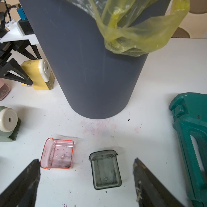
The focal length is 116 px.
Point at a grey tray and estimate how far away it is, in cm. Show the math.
Pixel: (105, 170)
Endpoints: (92, 171), (118, 167)
Apparent size = √((118 - 92)² + (171 - 167)²) = 26 px
Actual size ≈ 5.5 cm
Distance from the camera = focal length · actual size / apparent size = 116 · 5.5 / 26 = 24.5 cm
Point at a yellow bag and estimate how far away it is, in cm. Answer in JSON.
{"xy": [138, 26], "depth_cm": 10.6}
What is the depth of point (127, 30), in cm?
10.6
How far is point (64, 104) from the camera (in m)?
0.341
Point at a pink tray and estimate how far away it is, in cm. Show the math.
Pixel: (57, 154)
Endpoints: (42, 152), (72, 156)
Apparent size = √((72 - 42)² + (156 - 152)²) = 30 px
Actual size ≈ 7.3 cm
Distance from the camera = focal length · actual size / apparent size = 116 · 7.3 / 30 = 28.2 cm
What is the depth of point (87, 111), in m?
0.277
